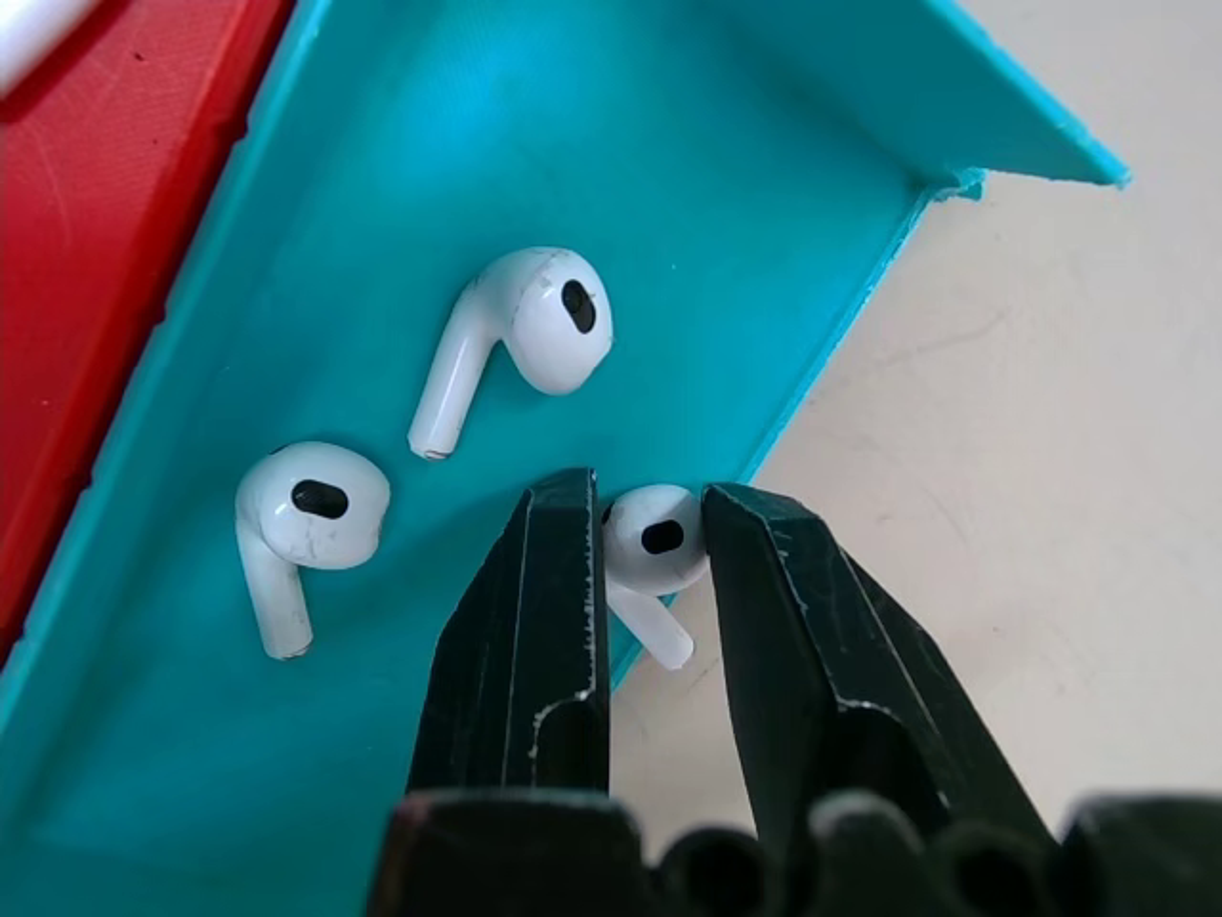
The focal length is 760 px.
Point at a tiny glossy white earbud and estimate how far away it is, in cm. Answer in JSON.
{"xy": [312, 501], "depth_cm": 9.2}
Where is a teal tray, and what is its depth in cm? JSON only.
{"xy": [739, 157], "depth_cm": 10.3}
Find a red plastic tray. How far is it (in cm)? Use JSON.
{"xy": [125, 125], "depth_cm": 7.5}
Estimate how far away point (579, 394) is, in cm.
10.9
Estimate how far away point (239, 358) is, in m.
0.094
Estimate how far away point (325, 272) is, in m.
0.093
